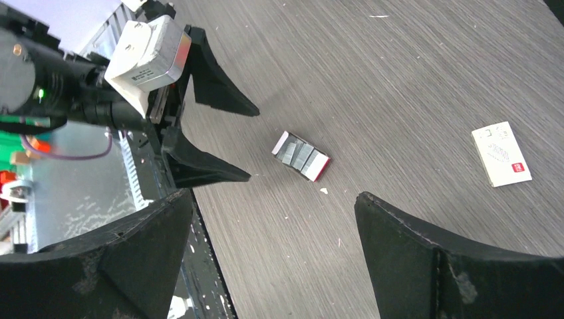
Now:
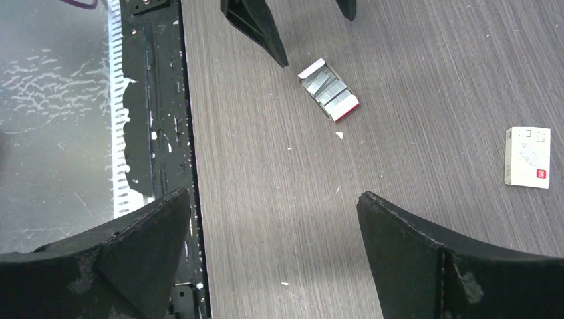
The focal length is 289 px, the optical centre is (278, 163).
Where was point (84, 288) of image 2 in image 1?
on the gripper
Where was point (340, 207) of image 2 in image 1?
[347, 258]
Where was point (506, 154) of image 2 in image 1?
[480, 157]
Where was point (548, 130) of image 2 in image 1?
[506, 123]
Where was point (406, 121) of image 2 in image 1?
[376, 158]
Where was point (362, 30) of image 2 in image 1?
[312, 93]
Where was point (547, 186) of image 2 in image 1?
[529, 177]
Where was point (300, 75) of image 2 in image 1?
[273, 151]
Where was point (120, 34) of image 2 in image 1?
[133, 166]
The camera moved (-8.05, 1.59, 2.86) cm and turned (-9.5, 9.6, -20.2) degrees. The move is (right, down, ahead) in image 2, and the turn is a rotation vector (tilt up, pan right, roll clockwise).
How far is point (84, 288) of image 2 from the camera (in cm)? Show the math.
Same point in image 1: it moves with the camera, so can't triangulate
Depth by eye ≈ 6.9 cm
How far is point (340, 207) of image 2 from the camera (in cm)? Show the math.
Same point in image 1: (347, 258)
Lens distortion: small
With the camera's turn undone = (347, 258) rotated by (9.5, -9.6, 20.2) degrees = (270, 215)
Shift in x = 270 − 340 = -70 px
Pixels from centre = 270 − 278 = -8 px
Depth = (focal length × move right − pixels from centre × move ahead) / shift = (289 × (-8.05) − (-8) × 2.86) / (-70) = (-2326.45 − (-22.88)) / (-70) = -2303.57 / (-70) = 32.9 cm
